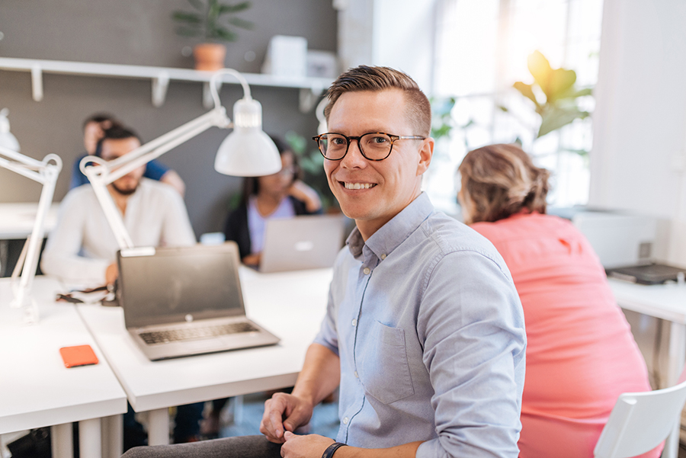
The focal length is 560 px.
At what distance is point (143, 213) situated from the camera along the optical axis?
273 centimetres

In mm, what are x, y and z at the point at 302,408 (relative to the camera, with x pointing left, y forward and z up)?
(92, 1297, -415)

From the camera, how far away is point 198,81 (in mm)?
4262

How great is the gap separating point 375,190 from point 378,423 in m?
0.44

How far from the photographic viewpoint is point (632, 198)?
9.55 ft

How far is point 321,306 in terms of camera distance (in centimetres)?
202

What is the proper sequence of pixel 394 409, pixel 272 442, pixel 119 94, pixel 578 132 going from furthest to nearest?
pixel 119 94 > pixel 578 132 > pixel 272 442 > pixel 394 409

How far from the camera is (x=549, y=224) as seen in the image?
5.40 feet

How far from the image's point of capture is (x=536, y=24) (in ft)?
11.9

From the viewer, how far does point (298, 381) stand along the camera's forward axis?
1.36 m

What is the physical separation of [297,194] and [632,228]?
196cm

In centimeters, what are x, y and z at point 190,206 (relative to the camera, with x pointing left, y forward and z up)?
(119, 439, 17)

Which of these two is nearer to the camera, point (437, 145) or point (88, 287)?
point (88, 287)

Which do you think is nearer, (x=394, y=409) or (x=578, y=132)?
(x=394, y=409)

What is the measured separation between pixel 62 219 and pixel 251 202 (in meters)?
1.12

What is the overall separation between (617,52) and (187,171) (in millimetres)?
3010

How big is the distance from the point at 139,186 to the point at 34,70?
1.49 metres

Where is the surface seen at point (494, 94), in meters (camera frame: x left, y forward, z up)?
(-1.05, 3.90, 0.93)

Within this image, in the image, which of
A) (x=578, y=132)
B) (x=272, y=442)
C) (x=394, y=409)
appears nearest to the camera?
(x=394, y=409)

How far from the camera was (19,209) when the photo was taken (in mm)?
3695

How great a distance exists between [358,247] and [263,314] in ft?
2.57

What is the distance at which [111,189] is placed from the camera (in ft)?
8.90

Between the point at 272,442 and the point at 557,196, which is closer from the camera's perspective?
the point at 272,442
